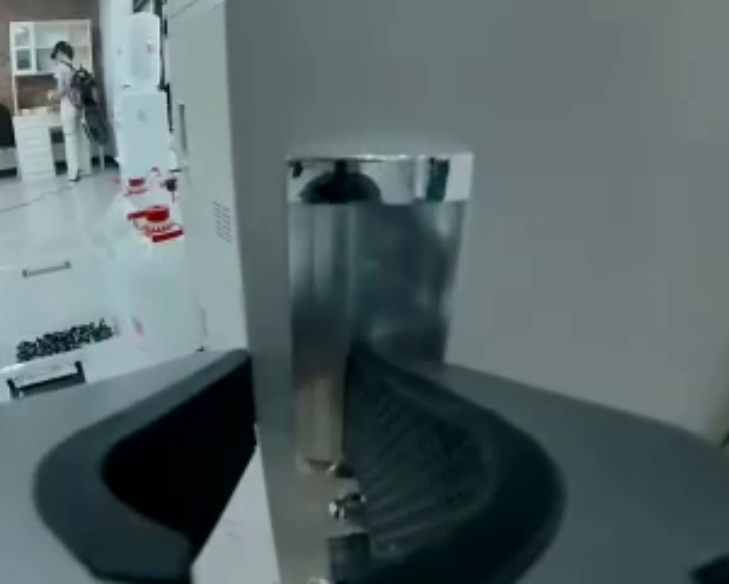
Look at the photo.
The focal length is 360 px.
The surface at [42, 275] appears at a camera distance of 1.03 meters.
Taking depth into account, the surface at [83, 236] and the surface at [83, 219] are 0.37 meters apart.
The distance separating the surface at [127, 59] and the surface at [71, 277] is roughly 1.33 meters.
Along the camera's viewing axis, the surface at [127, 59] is 1.47 meters out.
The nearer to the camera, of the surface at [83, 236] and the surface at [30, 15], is the surface at [83, 236].
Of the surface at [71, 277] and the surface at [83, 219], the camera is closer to the surface at [71, 277].
